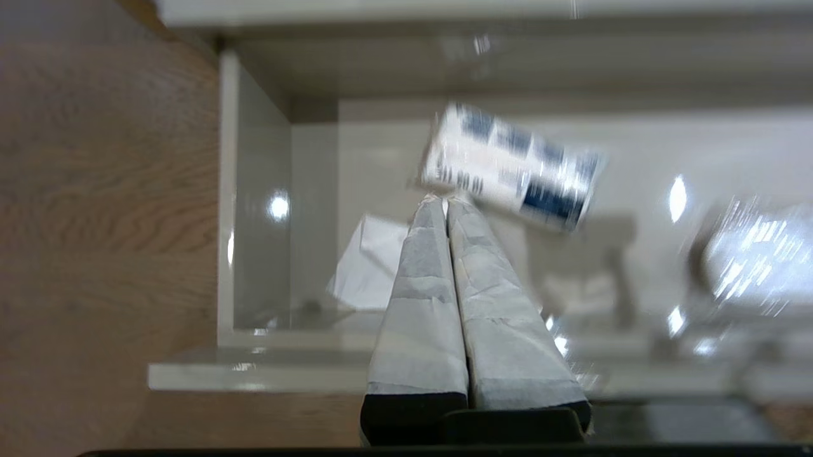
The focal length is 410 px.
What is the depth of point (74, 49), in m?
0.98
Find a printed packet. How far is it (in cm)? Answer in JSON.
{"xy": [511, 167], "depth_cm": 46.6}
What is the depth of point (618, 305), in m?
0.50
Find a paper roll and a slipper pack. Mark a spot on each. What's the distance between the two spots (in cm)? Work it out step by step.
Paper roll: pixel (368, 266), depth ≈ 50.1 cm
Slipper pack: pixel (756, 254), depth ≈ 46.3 cm
Offset across the image ≈ 44.7 cm
Depth offset = 50.1 − 46.3 = 3.8 cm
Total distance = √(offset across the image² + depth offset²) = √(44.7² + 3.8²) = 44.9 cm
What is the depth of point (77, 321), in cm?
95.3
